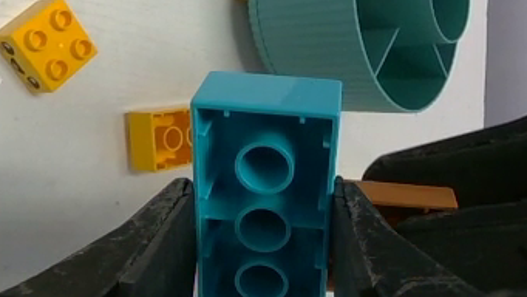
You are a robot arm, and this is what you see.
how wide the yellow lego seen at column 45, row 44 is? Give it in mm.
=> about 34 mm
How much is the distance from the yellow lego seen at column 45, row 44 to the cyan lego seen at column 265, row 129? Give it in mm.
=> about 169 mm
